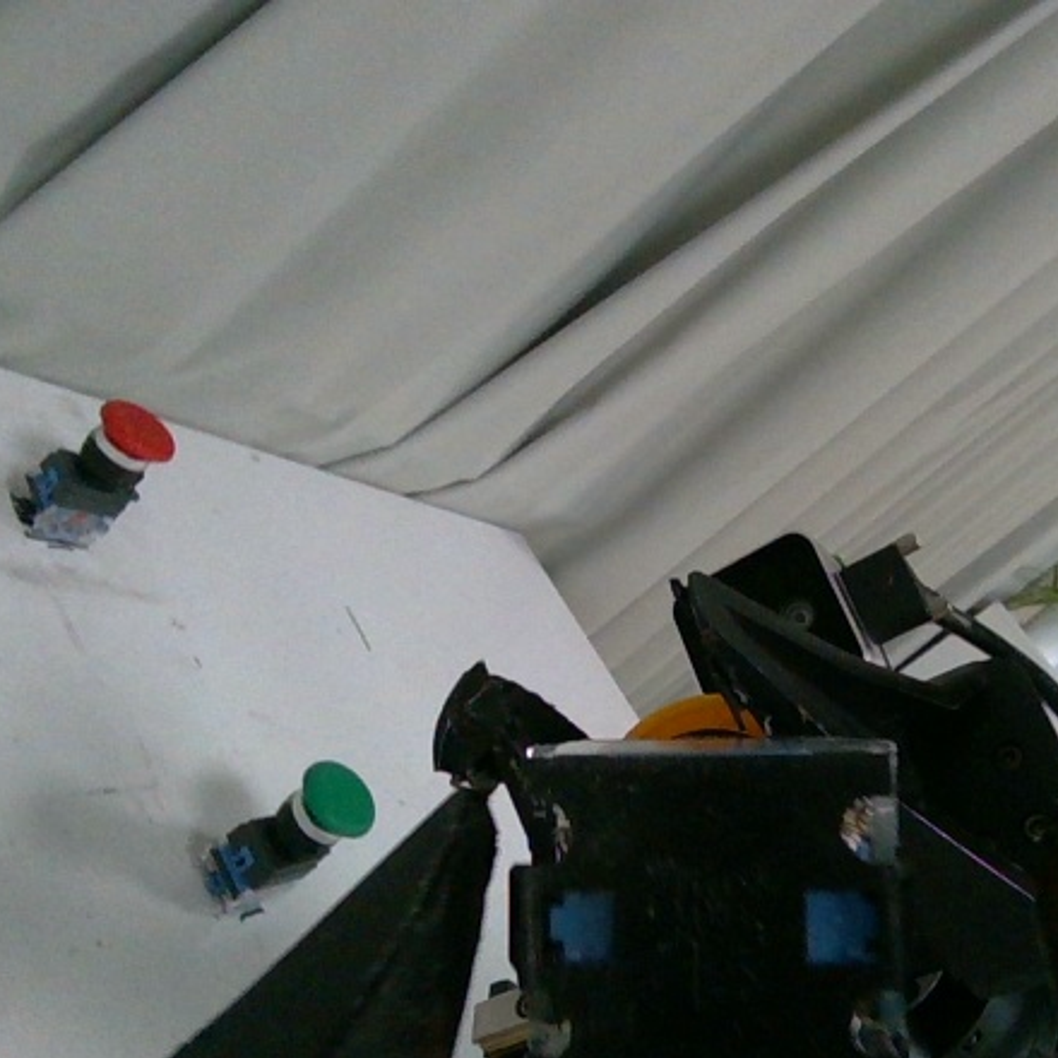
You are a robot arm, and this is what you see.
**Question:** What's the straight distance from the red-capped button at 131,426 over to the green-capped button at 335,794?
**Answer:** I'd say 8.2 inches.

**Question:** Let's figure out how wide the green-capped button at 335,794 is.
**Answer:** That'd be about 1.5 inches.

